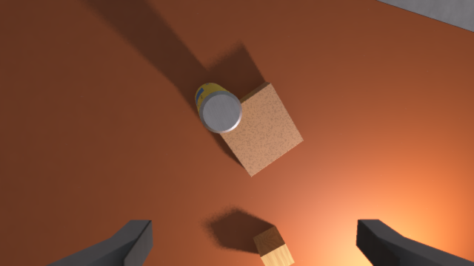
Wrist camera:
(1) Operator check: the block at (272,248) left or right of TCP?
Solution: right
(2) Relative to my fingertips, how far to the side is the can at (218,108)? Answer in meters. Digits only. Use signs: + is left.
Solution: +0.030
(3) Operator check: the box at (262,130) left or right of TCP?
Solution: right
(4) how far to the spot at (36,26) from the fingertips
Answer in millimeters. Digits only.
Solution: 414
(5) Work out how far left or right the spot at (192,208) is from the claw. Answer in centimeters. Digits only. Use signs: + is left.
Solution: +9.4
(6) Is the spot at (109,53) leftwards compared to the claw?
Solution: yes
